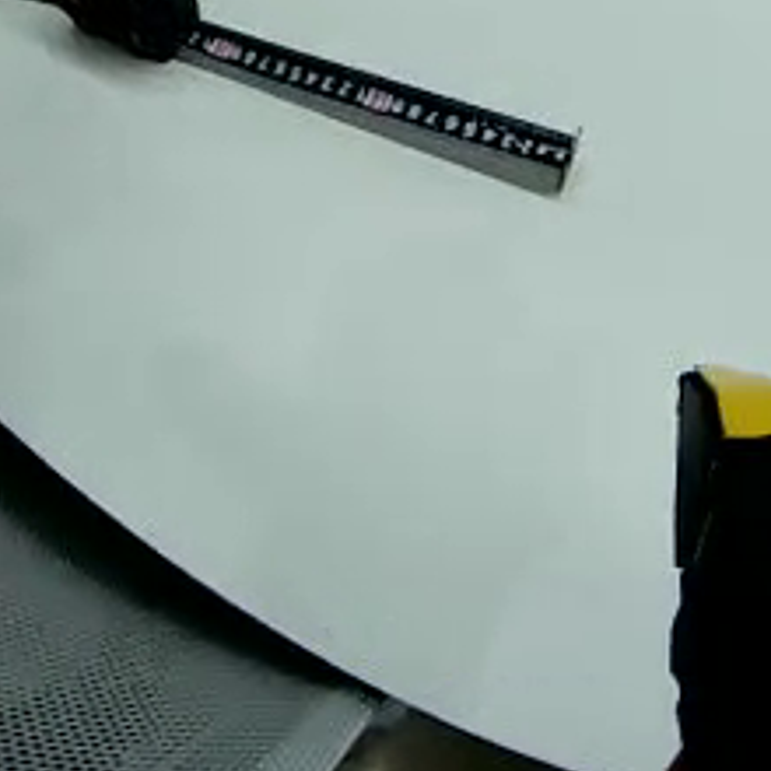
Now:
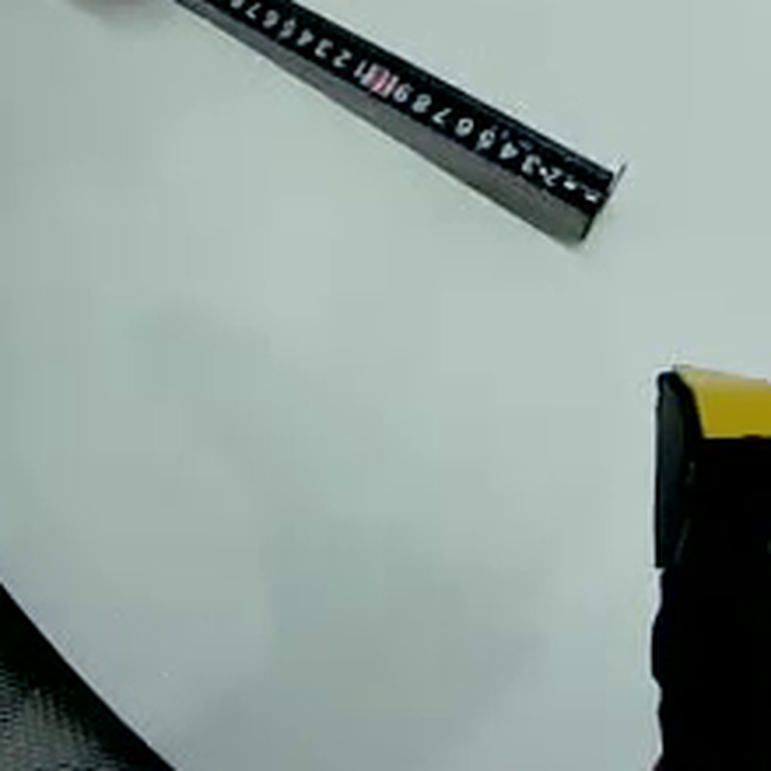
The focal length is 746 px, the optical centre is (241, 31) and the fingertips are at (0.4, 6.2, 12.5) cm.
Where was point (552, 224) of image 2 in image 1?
[532, 183]
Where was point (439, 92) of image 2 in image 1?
[427, 101]
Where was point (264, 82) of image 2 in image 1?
[282, 117]
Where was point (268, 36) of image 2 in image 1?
[279, 81]
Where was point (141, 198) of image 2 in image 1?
[203, 221]
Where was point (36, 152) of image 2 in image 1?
[104, 202]
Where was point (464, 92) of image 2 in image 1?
[445, 97]
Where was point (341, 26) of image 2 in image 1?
[339, 63]
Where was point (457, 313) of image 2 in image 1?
[472, 262]
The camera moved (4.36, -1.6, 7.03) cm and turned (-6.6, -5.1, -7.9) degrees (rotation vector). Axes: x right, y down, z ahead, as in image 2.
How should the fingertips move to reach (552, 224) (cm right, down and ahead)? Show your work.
In image 1: (532, 183)
Lens distortion: significant, but it mostly cancels in the depth
Without the rotation = (532, 183) rotated by (6.6, 5.1, 7.9) degrees = (586, 143)
Parallax in y = 143 - 224 = -81 px
Pixels from centre = 143 - 31 = 112 px
Depth = (focal length · move down - pixels from centre · move ahead) / parallax = (746 · (-1.6) - 112 · 7.03) / (-81) = (-1193.6 - 787.36) / (-81) = -1980.96 / (-81) = 24.5 cm
Right of the camera ≈ 11.1 cm
Down from the camera ≈ 6.9 cm
Offset = (right, down, depth) - fingertips = (11.1, 6.9, 24.5) - (0.4, 6.2, 12.5) = (10.7, 0.7, 12.0) cm
Between the fingers? no
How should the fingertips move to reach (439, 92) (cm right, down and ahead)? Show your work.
In image 1: (427, 101)
Lens distortion: small
Without the rotation = (427, 101) rotated by (6.6, 5.1, 7.9) degrees = (492, 46)
Parallax in x = 492 - 439 = 53 px
Pixels from centre = 492 - 241 = 251 px
Depth = (focal length · move right - pixels from centre · move ahead) / parallax = (746 · 4.36 - 251 · 7.03) / 53 = (3252.56 - 1764.53) / 53 = 1488.03 / 53 = 28.1 cm
Right of the camera ≈ 7.7 cm
Down from the camera ≈ 2.4 cm
Offset = (right, down, depth) - fingertips = (7.7, 2.4, 28.1) - (0.4, 6.2, 12.5) = (7.3, -3.8, 15.6) cm
Between the fingers? no
